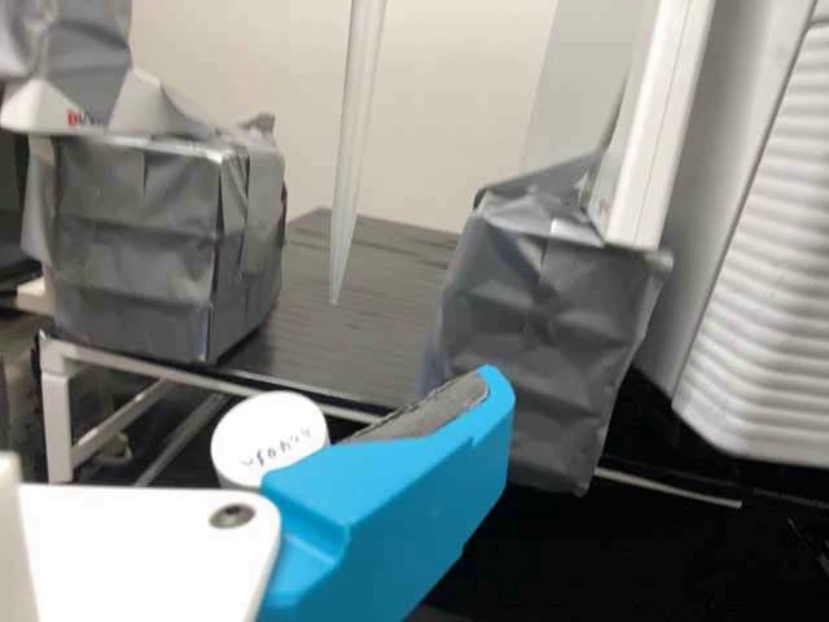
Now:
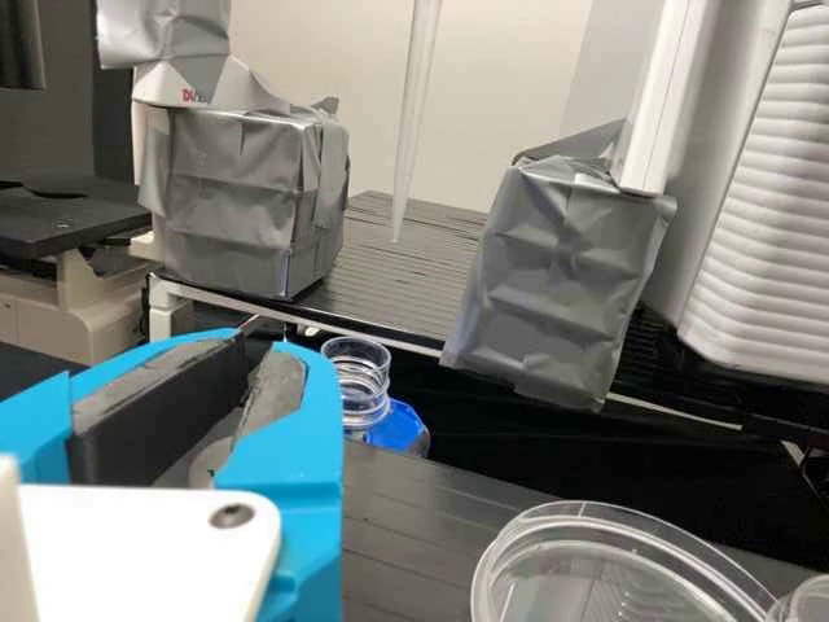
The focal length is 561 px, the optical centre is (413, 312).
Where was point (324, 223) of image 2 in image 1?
[255, 268]
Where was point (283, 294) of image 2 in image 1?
[202, 358]
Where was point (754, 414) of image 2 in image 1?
[755, 488]
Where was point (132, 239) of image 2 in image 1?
[19, 289]
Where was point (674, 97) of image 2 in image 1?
[669, 133]
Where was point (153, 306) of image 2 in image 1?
[45, 371]
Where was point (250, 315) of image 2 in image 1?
[159, 380]
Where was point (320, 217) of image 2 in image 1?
[249, 261]
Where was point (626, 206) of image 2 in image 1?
[612, 262]
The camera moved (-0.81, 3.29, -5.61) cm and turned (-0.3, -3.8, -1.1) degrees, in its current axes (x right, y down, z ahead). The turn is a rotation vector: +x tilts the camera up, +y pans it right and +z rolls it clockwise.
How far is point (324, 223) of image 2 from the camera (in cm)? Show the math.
In image 1: (255, 268)
Lens distortion: small
Corrected for the turn = (255, 268) rotated by (0.3, 3.8, 1.1) degrees = (295, 263)
Parallax in y = 263 - 223 = 40 px
Pixels from centre = 263 - 312 = -49 px
Depth = (focal length * move down - pixels from centre * move ahead) / parallax = (561 * 3.29 - (-49) * (-5.61)) / 40 = (1845.69 - 274.89) / 40 = 1570.8 / 40 = 39.3 cm
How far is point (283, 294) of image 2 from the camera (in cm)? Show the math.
In image 1: (202, 358)
Lens distortion: small
Corrected for the turn = (202, 358) rotated by (0.3, 3.8, 1.1) degrees = (243, 350)
Parallax in y = 350 - 294 = 56 px
Pixels from centre = 350 - 312 = 38 px
Depth = (focal length * move down - pixels from centre * move ahead) / parallax = (561 * 3.29 - 38 * (-5.61)) / 56 = (1845.69 - (-213.18)) / 56 = 2058.87 / 56 = 36.8 cm
